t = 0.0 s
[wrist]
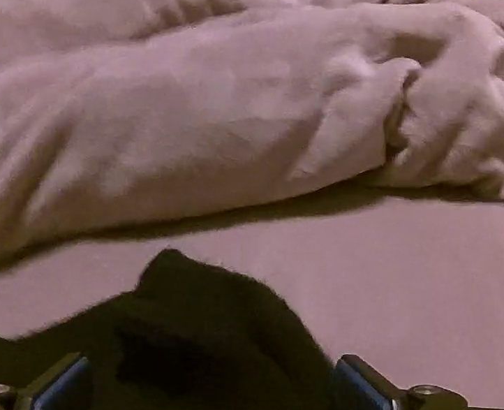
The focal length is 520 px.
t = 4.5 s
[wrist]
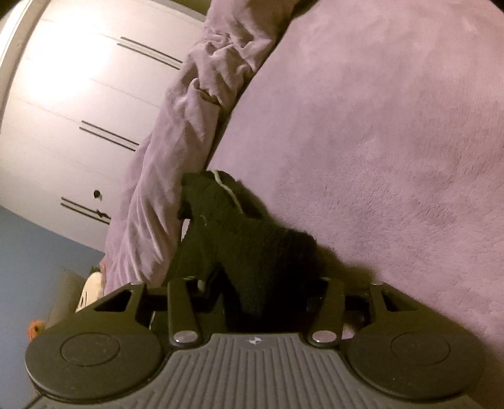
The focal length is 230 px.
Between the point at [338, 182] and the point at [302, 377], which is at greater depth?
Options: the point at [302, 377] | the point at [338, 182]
the point at [338, 182]
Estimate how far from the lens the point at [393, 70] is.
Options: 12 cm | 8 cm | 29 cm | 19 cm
12 cm
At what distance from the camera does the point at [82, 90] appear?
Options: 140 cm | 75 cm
140 cm
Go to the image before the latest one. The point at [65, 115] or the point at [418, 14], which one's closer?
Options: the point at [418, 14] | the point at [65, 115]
the point at [65, 115]
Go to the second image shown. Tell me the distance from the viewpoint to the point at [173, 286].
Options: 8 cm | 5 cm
8 cm
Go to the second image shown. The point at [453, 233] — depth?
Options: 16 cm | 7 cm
7 cm
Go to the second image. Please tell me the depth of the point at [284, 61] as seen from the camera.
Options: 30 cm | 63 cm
30 cm
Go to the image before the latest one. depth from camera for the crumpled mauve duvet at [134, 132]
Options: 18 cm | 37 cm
37 cm
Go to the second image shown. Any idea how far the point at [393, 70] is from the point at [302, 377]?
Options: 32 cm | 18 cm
18 cm
